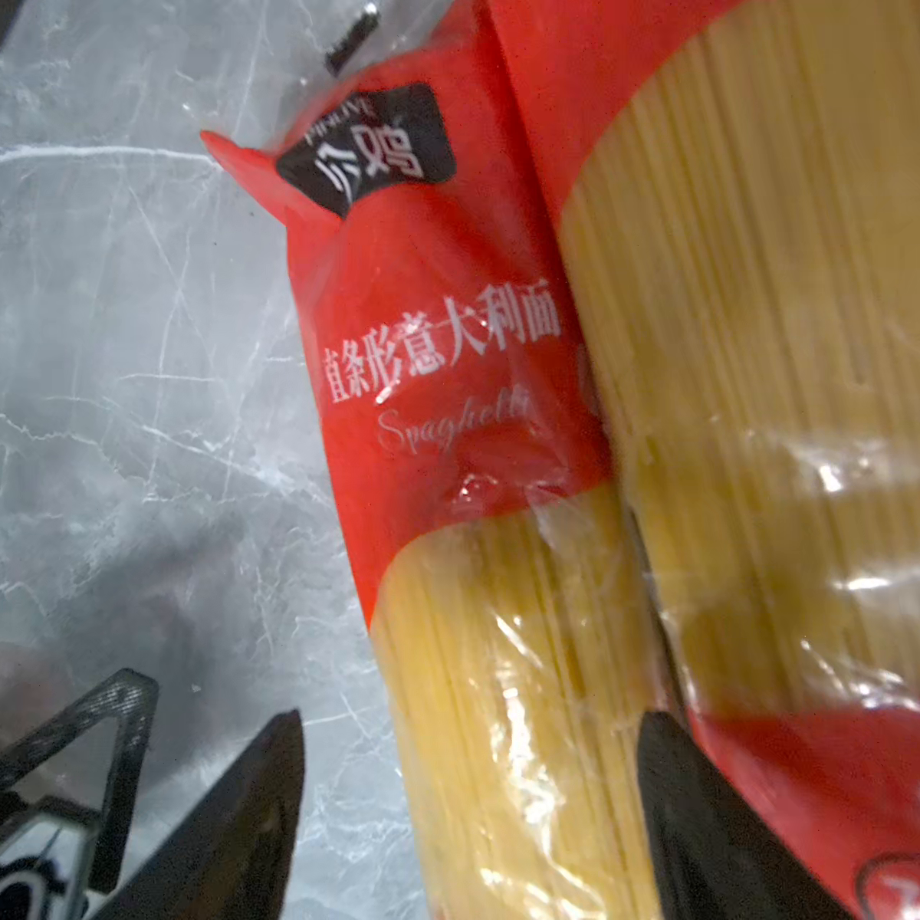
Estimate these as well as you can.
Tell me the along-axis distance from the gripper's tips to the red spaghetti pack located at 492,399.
3.3 cm

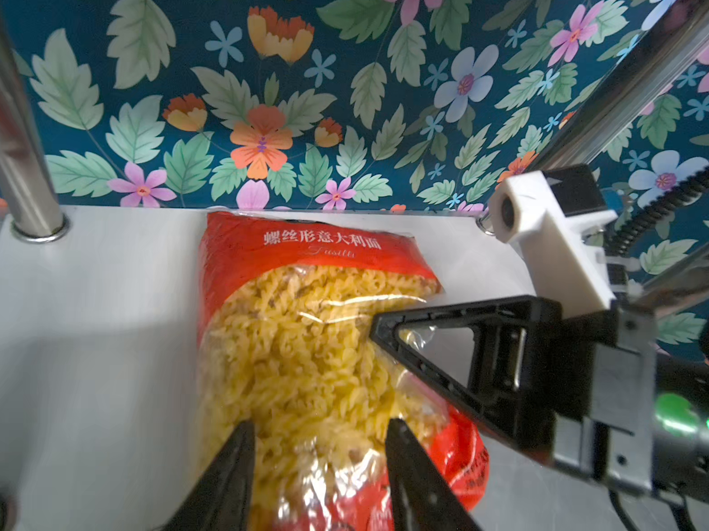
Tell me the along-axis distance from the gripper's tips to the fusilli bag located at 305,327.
6.3 cm

